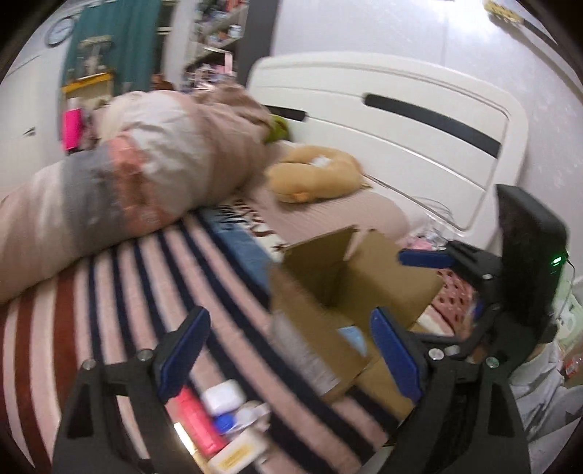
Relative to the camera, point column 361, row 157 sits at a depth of 30 inches.
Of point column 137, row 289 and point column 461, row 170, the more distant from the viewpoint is point column 461, row 170.
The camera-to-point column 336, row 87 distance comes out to 29 inches.
